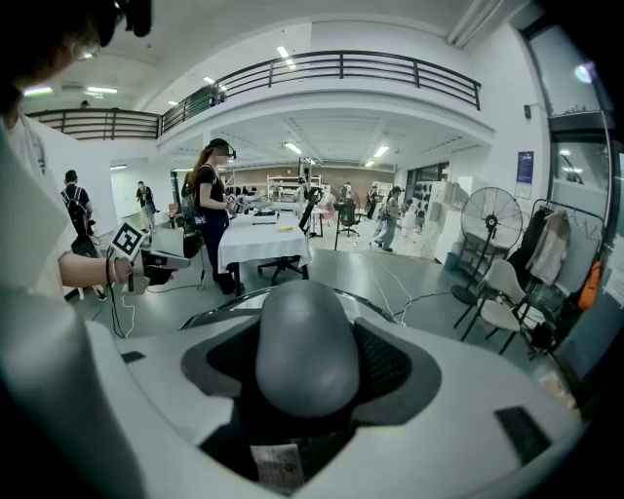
Is point (440, 242) in front of point (348, 179), as seen from the camera?
a: No
b: Yes
b
How far is point (395, 255) from where the picture was taken?
a: 0.65m
b: 2.63m
c: 1.31m
b
Checking: how far is point (365, 275) from my camera right now?
a: 0.96m
b: 1.97m
c: 0.46m
b
Would you say point (253, 142) lies more than 8m from where the camera is?
a: Yes
b: No
b
Camera distance of point (378, 280)?
a: 1.86m
b: 1.26m
c: 2.74m
a
What's the depth of point (414, 267) in this frame?
a: 1.28m
b: 2.19m
b
How far apart, point to point, are point (253, 142) and point (395, 255)?
a: 5.15m
b: 2.85m
c: 9.31m
a
